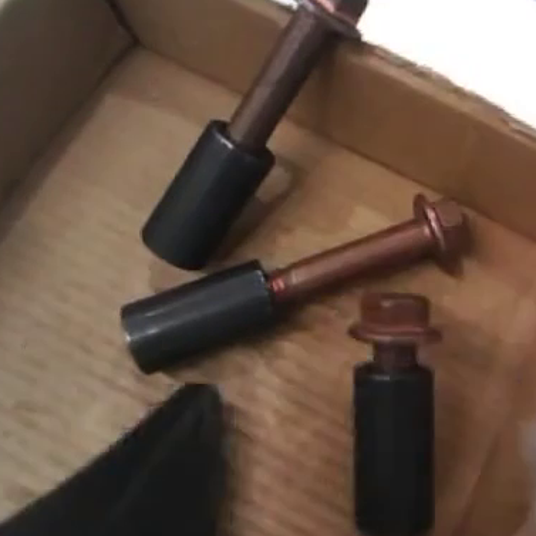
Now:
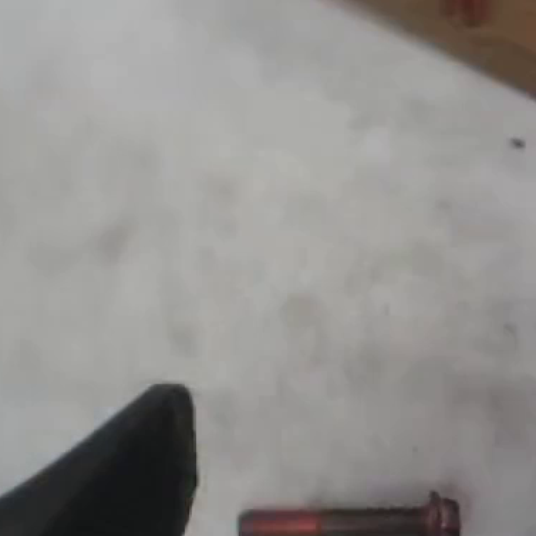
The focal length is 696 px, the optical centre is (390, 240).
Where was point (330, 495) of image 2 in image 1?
out of view
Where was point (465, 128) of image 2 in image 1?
out of view
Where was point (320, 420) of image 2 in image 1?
out of view
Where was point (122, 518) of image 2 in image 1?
on the gripper
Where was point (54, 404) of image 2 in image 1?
out of view
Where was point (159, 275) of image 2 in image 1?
out of view
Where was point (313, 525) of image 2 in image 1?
out of view
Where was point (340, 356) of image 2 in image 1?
out of view
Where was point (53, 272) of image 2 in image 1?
out of view
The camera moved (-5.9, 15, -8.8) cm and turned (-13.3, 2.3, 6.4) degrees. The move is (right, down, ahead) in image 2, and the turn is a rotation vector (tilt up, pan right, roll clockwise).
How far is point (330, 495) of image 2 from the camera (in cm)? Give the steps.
In image 1: out of view, so can't triangulate
Estimated depth ≈ 24.8 cm
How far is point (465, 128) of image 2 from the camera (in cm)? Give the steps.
In image 1: out of view, so can't triangulate
Estimated depth ≈ 25.7 cm
